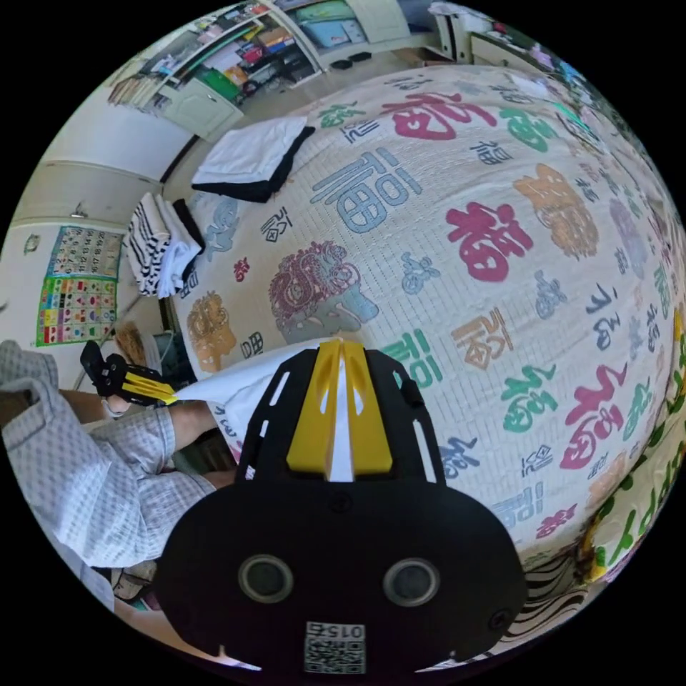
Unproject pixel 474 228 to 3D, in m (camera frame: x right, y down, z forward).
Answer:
(0.196, -0.184, 0.234)

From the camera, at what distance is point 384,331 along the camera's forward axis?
301mm

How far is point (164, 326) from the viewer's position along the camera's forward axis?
1.222 meters

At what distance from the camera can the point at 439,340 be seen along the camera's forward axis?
0.276m

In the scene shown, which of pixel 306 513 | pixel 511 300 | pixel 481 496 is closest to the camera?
pixel 306 513

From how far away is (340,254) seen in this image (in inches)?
12.10

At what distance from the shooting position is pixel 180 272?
0.405 m

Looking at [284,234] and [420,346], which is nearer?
[420,346]

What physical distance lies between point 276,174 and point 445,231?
0.333 m

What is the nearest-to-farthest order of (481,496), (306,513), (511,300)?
(306,513) → (511,300) → (481,496)

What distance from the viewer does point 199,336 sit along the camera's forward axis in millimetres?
455

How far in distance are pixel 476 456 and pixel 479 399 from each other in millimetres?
105

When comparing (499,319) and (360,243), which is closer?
(499,319)

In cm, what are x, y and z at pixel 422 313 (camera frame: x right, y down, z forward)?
(11.4, -5.4, 28.0)

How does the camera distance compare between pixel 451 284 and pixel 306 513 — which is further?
pixel 451 284

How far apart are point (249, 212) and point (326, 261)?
24.7 cm

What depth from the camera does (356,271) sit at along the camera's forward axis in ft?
0.994

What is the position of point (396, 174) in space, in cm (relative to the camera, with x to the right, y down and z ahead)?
(8.7, -29.7, 25.6)

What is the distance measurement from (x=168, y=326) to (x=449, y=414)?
6.116 feet

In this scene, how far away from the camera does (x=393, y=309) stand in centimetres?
29.3

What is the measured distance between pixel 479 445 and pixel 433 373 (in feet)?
0.503

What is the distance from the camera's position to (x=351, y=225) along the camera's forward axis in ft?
0.971

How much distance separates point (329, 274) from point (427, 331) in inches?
7.15
